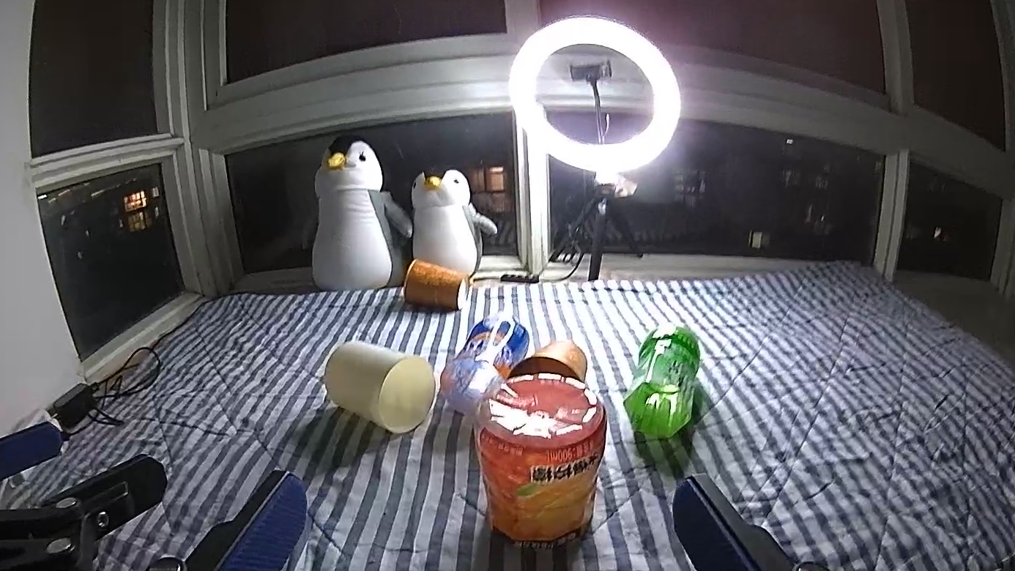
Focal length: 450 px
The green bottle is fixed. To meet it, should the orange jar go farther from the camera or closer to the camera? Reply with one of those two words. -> farther
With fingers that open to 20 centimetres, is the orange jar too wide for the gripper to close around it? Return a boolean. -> false
